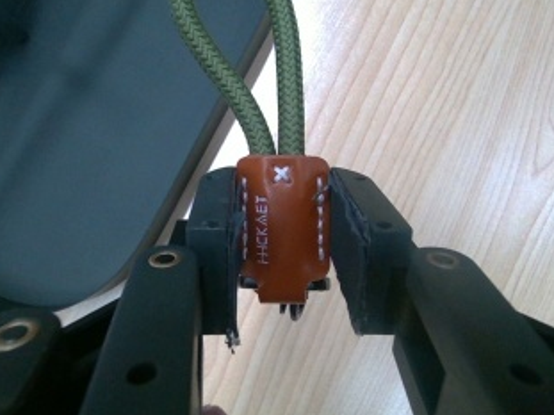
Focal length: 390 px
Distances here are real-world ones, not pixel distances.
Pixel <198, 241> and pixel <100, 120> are 0.193 meters apart.
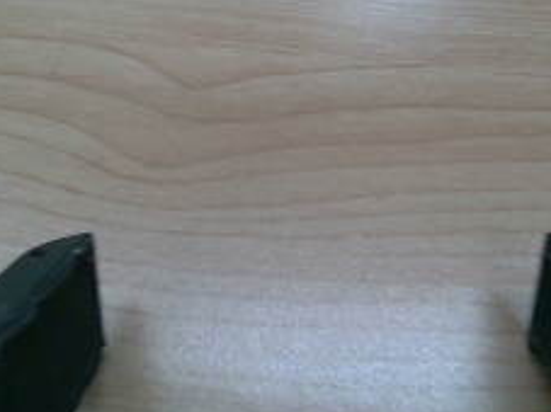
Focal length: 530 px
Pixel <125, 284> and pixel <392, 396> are 0.059 meters apart.
